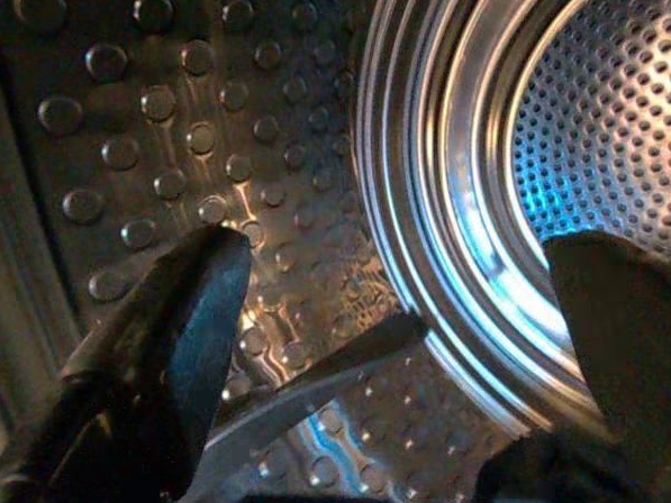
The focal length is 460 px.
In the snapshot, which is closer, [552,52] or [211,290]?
[211,290]

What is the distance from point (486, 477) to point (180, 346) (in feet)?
0.21

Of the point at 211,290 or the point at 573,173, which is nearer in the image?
the point at 211,290

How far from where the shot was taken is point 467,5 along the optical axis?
0.38 m

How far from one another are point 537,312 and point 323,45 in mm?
325

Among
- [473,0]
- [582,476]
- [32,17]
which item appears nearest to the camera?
[582,476]

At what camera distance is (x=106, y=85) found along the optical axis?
265mm

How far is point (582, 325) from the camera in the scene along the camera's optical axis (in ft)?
0.29

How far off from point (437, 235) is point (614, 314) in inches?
15.19

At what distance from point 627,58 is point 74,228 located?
1.467ft

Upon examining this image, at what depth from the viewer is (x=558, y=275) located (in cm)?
9.8

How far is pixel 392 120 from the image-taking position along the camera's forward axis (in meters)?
0.43

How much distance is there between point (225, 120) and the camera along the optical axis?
0.36m

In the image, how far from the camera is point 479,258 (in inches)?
18.08

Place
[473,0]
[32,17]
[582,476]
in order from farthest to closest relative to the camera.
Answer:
[473,0] → [32,17] → [582,476]

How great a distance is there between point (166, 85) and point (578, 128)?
363mm

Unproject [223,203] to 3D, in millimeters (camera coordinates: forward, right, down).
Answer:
(375, -93, -39)

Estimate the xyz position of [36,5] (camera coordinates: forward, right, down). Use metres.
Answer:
(0.221, -0.146, -0.121)

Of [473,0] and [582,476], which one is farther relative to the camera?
[473,0]

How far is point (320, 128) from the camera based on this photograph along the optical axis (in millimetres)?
456

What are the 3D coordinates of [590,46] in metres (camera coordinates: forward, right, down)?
(0.395, 0.226, -0.181)

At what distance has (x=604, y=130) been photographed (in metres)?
0.41

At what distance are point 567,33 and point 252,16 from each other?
0.28m
